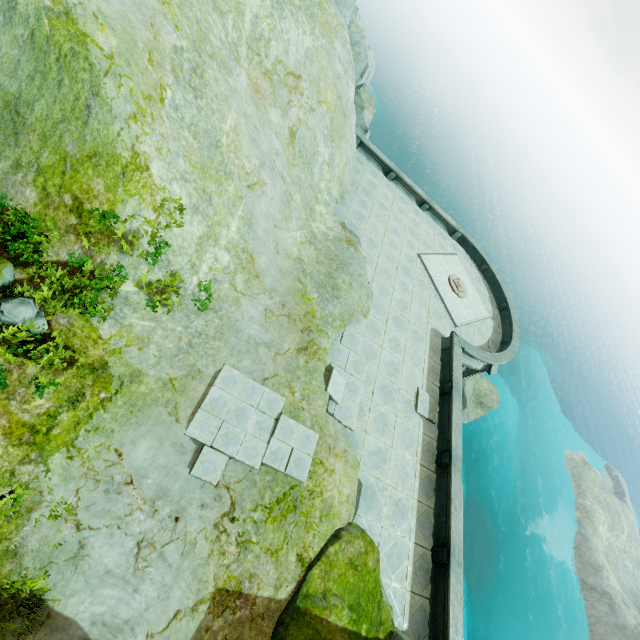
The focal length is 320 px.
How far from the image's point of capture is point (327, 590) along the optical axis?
29.9 ft

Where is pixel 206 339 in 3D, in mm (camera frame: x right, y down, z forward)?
(-3688, 634, 10398)

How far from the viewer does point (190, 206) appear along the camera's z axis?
10359 millimetres

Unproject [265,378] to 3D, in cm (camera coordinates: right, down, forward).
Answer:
(-188, 202, 1103)

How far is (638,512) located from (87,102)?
347 feet

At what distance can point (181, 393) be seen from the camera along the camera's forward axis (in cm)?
931

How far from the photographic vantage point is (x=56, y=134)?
761cm

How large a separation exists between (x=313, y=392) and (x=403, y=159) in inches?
2866

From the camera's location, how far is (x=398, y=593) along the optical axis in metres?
11.0

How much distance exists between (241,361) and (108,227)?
5.47 meters

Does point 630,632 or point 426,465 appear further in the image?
point 630,632

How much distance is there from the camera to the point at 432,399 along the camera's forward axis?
16297 millimetres

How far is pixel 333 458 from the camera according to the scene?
11.2m

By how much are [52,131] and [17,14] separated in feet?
6.69

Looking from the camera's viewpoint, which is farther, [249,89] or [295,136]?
[295,136]

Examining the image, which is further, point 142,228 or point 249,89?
point 249,89

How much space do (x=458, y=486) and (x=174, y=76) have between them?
18.0m

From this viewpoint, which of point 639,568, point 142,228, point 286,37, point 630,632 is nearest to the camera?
point 142,228

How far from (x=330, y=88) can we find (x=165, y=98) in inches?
449

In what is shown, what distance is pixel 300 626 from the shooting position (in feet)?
27.0

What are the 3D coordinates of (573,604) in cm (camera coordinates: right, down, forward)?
(2592, 2909, 3272)

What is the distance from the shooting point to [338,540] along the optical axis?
9.86m

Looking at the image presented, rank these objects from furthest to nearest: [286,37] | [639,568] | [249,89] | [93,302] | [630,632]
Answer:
[639,568]
[630,632]
[286,37]
[249,89]
[93,302]
